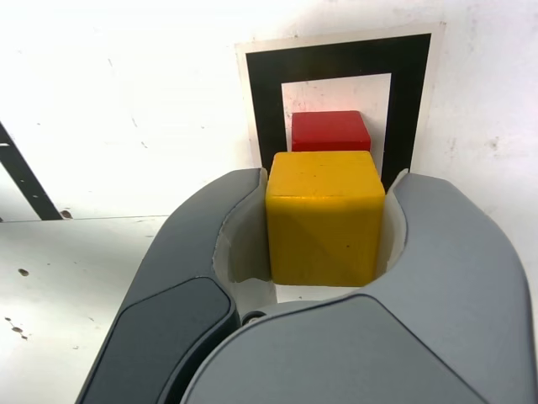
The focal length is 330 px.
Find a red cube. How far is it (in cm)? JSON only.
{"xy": [330, 131], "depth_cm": 17.5}
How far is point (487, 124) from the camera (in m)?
0.193
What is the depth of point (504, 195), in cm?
22.1
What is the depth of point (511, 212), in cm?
22.9
